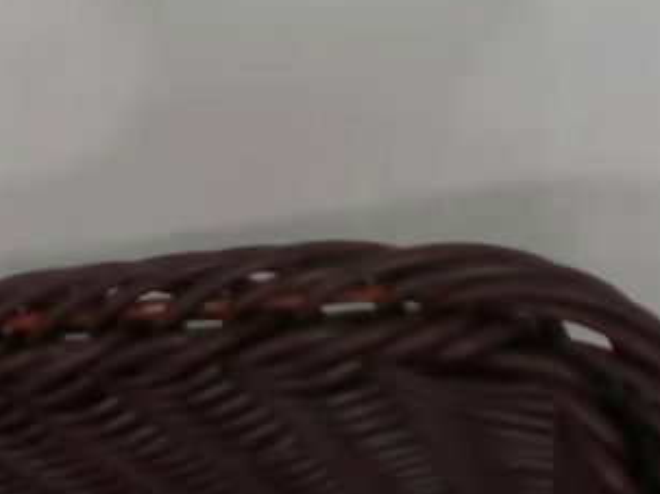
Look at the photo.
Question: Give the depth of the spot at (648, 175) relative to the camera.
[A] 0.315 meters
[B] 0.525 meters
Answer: A

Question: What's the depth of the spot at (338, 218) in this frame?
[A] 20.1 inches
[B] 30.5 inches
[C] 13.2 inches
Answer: C

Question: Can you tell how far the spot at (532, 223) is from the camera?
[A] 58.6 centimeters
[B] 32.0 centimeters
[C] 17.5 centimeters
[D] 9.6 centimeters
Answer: B

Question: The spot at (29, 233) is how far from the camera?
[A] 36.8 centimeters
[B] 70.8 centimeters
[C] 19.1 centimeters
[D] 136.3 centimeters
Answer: A

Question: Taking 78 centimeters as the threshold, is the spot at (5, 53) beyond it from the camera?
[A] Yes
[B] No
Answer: B

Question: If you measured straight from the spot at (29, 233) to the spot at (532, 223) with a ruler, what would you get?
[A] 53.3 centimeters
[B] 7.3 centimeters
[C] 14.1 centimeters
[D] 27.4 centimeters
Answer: C

